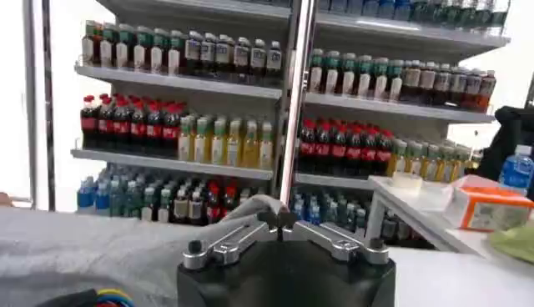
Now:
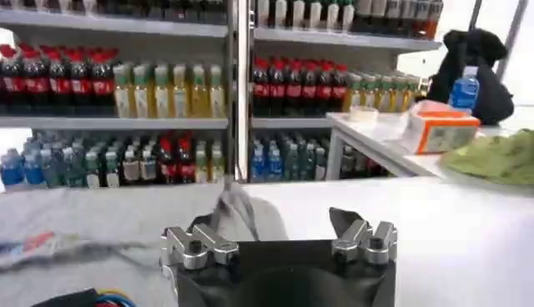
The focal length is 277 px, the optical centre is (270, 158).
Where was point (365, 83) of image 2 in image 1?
[411, 150]
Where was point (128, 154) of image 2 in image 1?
[179, 193]
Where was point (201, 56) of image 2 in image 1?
[256, 113]
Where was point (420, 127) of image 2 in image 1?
[465, 201]
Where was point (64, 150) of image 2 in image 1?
[129, 183]
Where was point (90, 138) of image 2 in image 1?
[151, 175]
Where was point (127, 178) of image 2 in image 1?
[175, 214]
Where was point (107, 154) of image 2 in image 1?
[162, 191]
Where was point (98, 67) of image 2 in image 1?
[169, 116]
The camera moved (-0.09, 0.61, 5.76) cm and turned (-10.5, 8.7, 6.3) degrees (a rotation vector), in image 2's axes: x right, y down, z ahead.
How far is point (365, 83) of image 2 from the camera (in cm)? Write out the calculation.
Same point in image 1: (411, 150)
Lens distortion: small
Without the rotation = (411, 150) rotated by (10.5, -8.7, -6.3) degrees = (360, 88)
Disparity in x = 360 - 365 = -5 px, too small to triangulate
Depth by eye ~ 124.3 cm
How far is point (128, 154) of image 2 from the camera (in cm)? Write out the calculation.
Same point in image 1: (179, 193)
Lens distortion: small
Without the rotation = (179, 193) rotated by (10.5, -8.7, -6.3) degrees = (133, 155)
Disparity in x = 133 - 128 = 5 px, too small to triangulate
Depth by eye ~ 113.0 cm
